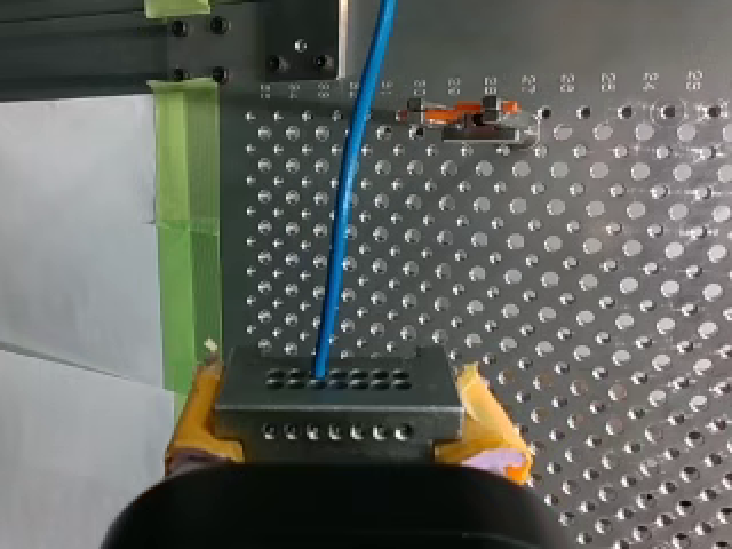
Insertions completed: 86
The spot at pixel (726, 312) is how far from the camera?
Roughly 368 millimeters.
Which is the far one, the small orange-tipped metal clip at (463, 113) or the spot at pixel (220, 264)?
The spot at pixel (220, 264).
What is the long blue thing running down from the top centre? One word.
Cable
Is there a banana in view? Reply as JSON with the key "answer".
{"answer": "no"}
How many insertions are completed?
86 insertions are completed.
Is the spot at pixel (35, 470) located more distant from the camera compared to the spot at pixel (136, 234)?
Yes.
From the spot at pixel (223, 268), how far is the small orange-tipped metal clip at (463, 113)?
Roughly 264 millimeters.
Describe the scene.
A gripper with a perforated metal block and yellow-orange material at its sides is seen over a metal board full of holes. A blue cable runs from the top of the view down to the block, and a small orange and metal piece sits on the board. Pale sheets and green tape cover the left side.
